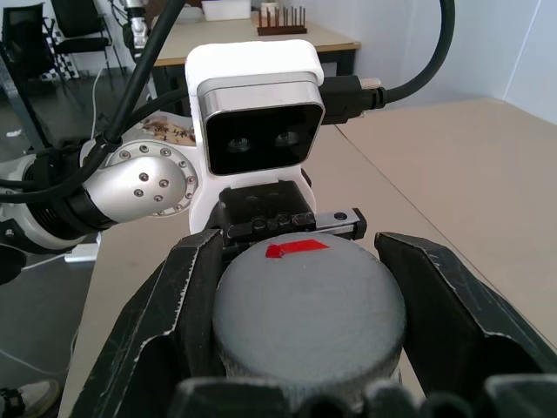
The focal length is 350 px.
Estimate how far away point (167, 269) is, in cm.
7.1
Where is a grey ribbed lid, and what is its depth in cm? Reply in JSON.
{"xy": [312, 321], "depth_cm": 7.4}
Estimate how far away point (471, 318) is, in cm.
6.0
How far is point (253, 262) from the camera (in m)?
0.09
